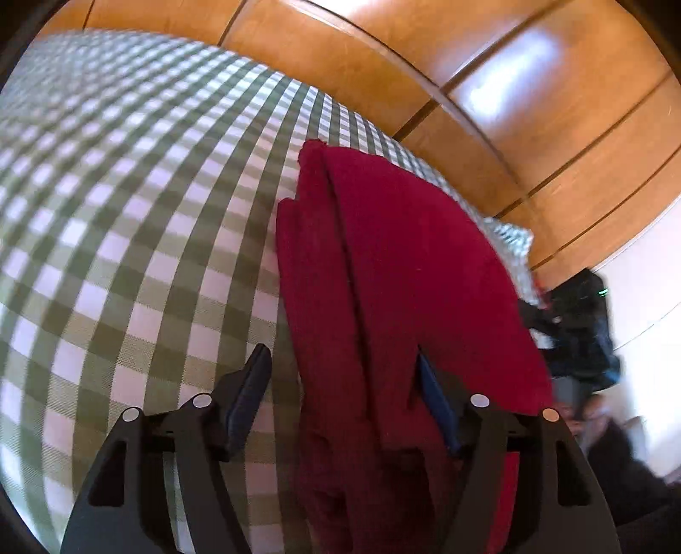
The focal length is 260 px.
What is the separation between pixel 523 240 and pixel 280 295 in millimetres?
826

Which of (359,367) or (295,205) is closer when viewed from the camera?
(359,367)

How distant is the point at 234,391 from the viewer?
7.9 cm

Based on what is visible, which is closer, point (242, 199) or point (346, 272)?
point (346, 272)

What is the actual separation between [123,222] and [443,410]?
167 millimetres

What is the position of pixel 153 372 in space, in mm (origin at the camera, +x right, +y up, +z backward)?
(-74, -35, -80)

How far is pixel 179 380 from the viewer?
86mm

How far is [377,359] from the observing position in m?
0.11

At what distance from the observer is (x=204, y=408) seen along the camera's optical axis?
68 mm

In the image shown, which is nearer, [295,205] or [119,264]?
[119,264]

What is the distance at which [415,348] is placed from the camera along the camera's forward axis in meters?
0.11

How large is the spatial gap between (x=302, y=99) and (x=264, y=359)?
33.2 centimetres

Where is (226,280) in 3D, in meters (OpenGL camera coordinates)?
(-0.057, 0.002, -0.123)

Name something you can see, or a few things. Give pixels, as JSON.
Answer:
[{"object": "red garment", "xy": [395, 273]}]

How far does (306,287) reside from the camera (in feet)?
0.42

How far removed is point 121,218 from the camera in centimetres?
9.7

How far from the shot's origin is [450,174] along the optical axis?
0.54 m

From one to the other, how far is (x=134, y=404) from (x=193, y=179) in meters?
0.13
